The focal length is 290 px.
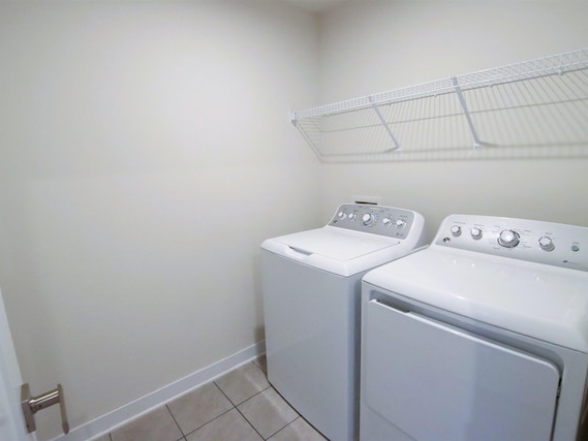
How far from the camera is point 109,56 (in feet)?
4.58

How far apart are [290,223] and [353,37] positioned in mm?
1358

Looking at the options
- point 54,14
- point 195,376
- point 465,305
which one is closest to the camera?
point 465,305

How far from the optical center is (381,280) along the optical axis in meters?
1.12

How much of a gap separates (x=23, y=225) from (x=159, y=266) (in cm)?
62

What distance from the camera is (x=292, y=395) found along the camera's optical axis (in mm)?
1671

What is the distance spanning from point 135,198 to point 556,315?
1757 mm

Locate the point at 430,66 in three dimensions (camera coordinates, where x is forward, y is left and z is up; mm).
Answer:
(1628, -755, 853)

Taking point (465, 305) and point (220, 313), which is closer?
point (465, 305)

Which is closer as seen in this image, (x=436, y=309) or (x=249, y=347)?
(x=436, y=309)

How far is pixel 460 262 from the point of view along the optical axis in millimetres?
1224

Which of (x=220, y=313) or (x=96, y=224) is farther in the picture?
(x=220, y=313)

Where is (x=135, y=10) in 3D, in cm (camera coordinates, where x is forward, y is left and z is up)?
(144, 78, 103)

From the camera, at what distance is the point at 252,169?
197 cm

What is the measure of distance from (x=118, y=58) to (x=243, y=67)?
709 mm

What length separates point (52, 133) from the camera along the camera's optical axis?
4.27ft

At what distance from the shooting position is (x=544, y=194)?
4.40 feet

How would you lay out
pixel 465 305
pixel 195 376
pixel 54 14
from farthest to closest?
pixel 195 376 > pixel 54 14 > pixel 465 305

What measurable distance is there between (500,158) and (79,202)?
2.05 m

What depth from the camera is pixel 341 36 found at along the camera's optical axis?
2.08m

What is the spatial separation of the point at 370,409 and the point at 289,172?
1.53 metres

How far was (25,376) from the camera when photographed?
4.42 feet

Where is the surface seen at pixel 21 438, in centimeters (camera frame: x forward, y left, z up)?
(58, 54, -43)
